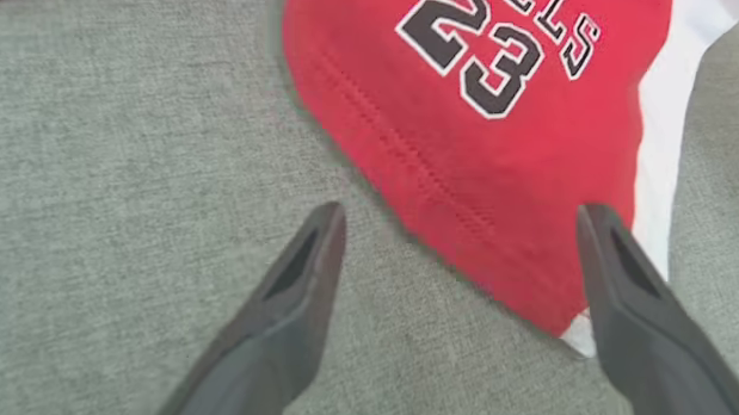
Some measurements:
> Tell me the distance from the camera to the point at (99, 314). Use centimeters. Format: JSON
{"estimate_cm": 13.1}
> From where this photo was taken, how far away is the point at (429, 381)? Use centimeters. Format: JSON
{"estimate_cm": 15.0}
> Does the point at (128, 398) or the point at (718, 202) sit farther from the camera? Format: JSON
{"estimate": "point at (718, 202)"}
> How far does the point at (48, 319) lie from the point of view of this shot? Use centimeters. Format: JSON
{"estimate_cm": 12.7}
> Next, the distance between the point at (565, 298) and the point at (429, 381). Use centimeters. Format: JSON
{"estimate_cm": 4.5}
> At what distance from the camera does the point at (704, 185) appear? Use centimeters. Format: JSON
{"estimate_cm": 22.3}
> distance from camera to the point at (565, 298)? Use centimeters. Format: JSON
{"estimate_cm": 15.9}
